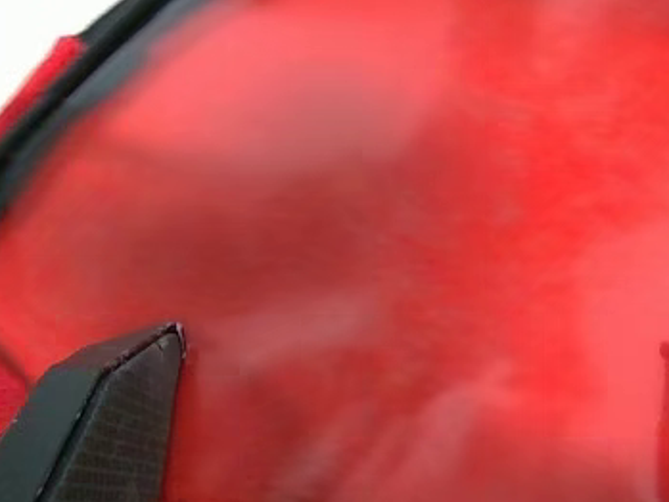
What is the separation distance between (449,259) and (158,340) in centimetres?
4.6

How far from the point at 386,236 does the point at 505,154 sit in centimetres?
2.6

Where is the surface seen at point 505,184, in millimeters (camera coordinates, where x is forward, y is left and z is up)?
(122, -28, 11)

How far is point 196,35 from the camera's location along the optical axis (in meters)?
0.14

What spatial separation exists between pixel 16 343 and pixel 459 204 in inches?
2.72

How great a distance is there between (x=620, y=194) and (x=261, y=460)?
0.07m

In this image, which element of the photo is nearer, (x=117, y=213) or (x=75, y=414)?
(x=75, y=414)

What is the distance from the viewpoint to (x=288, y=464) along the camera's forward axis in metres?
0.10

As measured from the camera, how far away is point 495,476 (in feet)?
0.32

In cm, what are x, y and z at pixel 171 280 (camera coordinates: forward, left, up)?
(11.4, 2.4, -0.5)

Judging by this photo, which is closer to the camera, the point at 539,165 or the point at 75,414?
the point at 75,414

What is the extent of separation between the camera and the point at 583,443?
0.10 m

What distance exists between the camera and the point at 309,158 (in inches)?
4.97

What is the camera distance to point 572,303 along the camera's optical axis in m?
0.11

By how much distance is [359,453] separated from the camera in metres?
0.10

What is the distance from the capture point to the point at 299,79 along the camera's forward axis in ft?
0.44

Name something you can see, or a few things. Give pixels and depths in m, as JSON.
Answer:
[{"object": "table tennis paddle", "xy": [516, 207], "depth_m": 0.120}]
